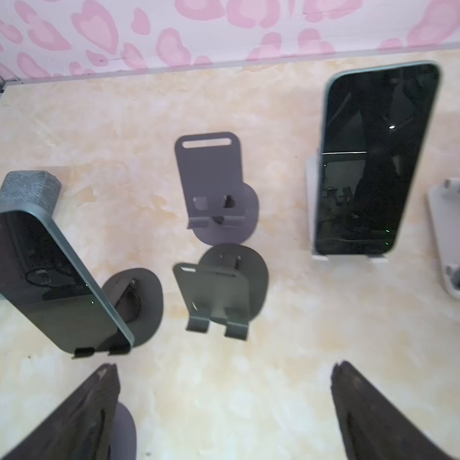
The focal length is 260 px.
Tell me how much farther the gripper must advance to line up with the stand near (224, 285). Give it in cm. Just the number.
10
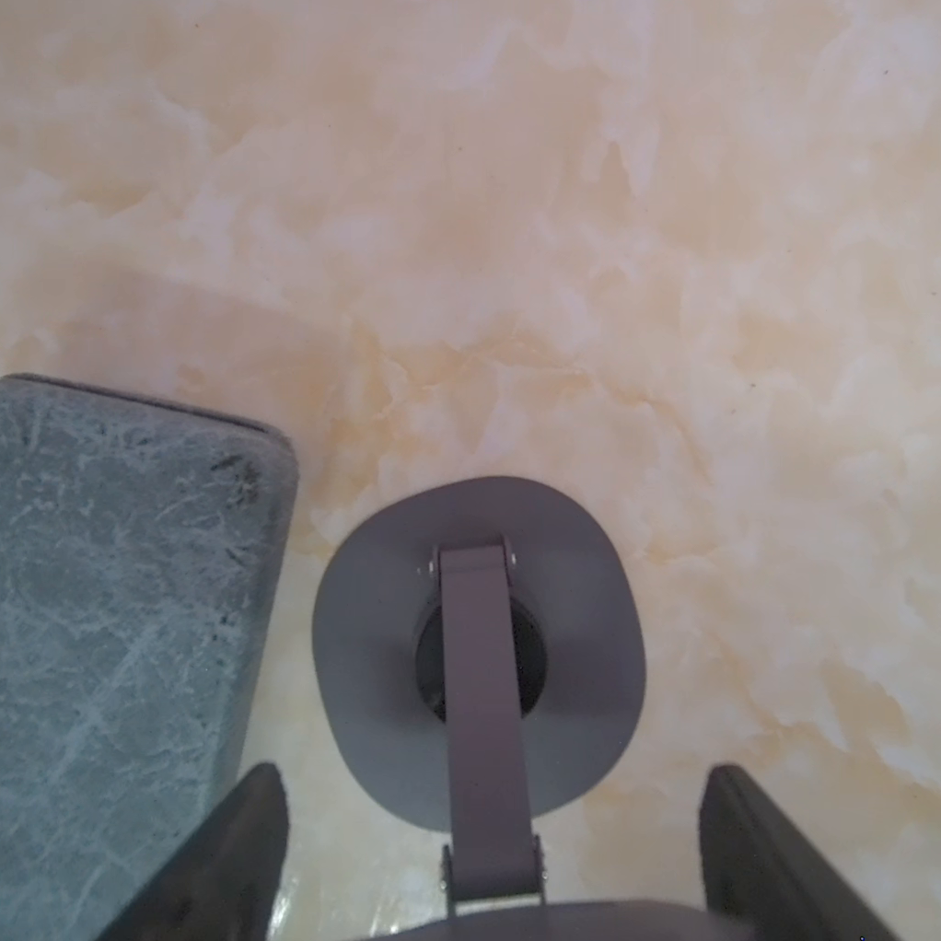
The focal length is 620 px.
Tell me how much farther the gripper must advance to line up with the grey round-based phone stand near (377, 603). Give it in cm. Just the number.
6
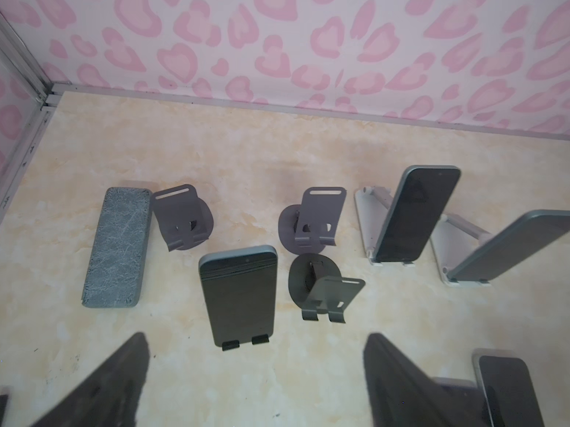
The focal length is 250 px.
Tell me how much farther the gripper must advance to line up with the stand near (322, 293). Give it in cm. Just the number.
16
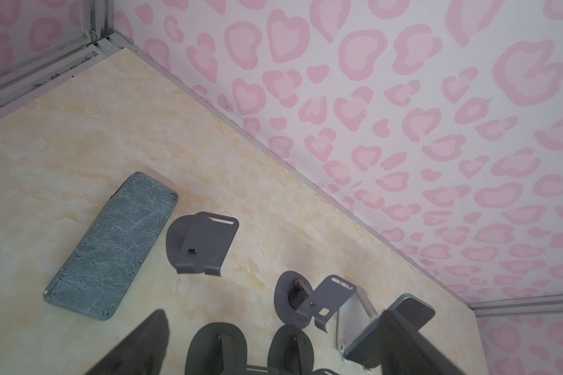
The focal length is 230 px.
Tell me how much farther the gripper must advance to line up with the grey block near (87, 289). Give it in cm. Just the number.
11
